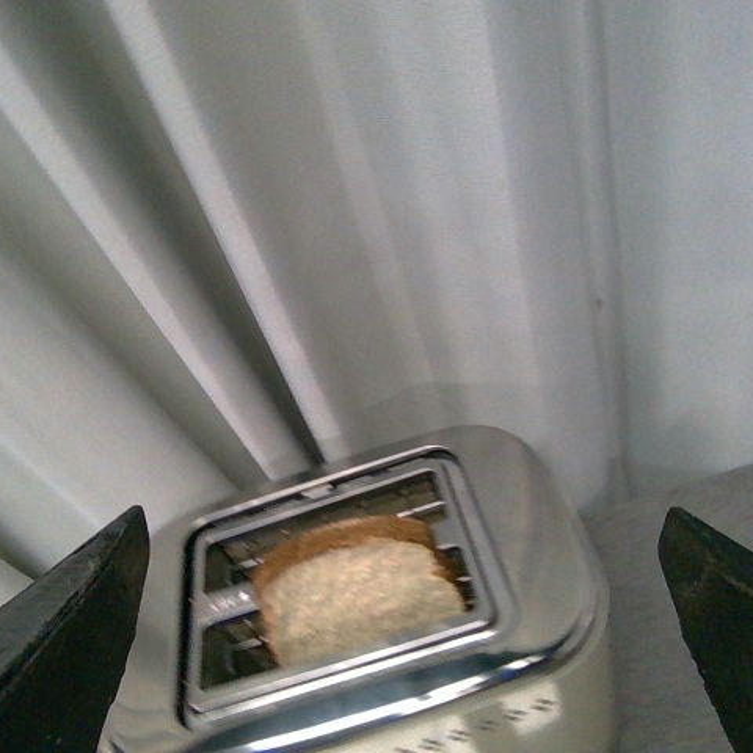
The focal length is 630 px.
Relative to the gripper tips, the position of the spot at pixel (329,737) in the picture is lower.
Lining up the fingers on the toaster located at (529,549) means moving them 8.1 centimeters to the right and 14.6 centimeters down.
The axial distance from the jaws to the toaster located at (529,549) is 14.1 centimeters.
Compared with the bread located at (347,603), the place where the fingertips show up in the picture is higher.
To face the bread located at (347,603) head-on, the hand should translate 0.5 centimeters to the left and 16.8 centimeters down.
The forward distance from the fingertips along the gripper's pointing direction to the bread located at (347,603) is 12.8 centimeters.
